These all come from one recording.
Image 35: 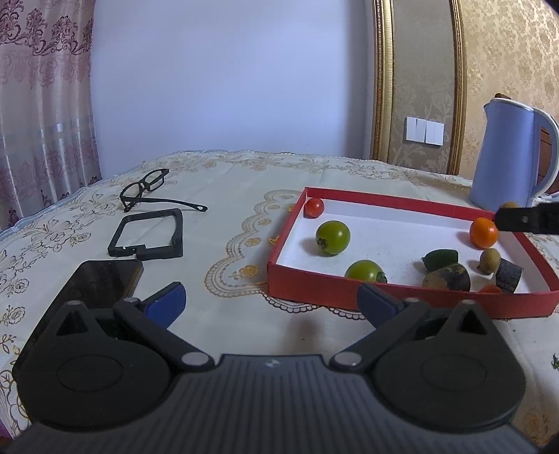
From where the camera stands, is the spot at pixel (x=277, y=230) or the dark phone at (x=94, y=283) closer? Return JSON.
{"value": "dark phone at (x=94, y=283)"}
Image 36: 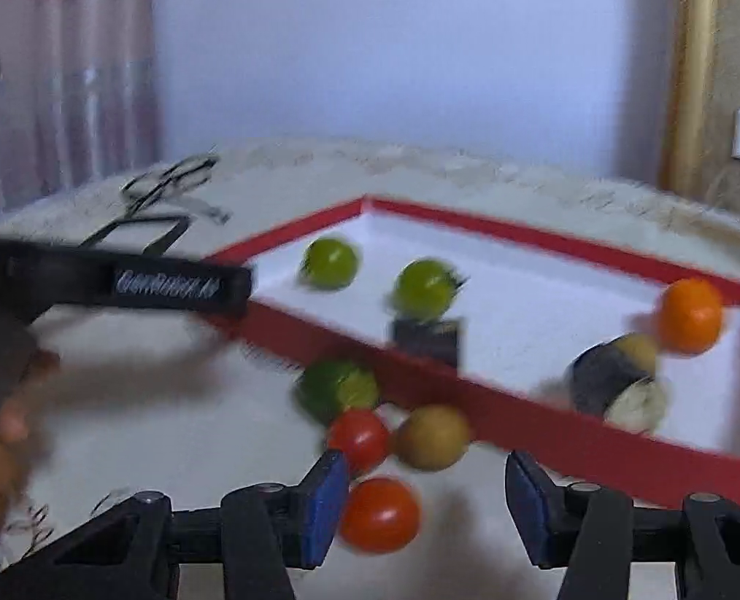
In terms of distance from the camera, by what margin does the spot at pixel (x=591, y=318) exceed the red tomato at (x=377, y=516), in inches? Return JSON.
{"value_in": 6.0}
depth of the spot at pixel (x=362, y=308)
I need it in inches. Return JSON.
{"value_in": 13.0}
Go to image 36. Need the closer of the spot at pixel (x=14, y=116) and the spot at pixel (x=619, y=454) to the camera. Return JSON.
{"value": "spot at pixel (x=619, y=454)"}
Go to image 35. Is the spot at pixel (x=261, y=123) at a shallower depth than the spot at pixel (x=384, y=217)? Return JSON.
{"value": false}
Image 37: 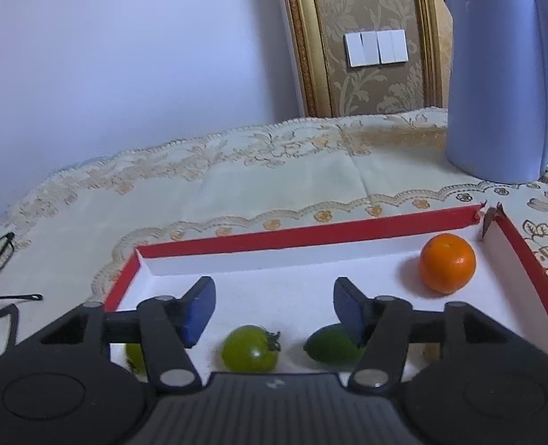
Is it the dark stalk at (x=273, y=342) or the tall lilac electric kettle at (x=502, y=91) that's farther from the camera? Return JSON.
{"value": "tall lilac electric kettle"}
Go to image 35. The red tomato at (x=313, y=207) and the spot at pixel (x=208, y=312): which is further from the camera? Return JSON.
{"value": "red tomato at (x=313, y=207)"}
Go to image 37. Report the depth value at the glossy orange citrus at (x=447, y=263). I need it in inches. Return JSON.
{"value_in": 8.0}
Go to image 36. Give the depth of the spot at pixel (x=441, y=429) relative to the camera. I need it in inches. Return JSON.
{"value_in": 7.9}
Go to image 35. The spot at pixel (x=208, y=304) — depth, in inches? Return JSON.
{"value_in": 7.8}
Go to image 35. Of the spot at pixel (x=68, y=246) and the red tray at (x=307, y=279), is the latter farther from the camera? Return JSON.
{"value": false}
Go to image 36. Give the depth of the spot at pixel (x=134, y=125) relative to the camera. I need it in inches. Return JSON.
{"value_in": 52.4}
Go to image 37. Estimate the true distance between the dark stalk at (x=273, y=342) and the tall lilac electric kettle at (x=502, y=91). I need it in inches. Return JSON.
{"value_in": 13.0}
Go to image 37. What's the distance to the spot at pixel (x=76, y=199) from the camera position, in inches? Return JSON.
{"value_in": 19.4}
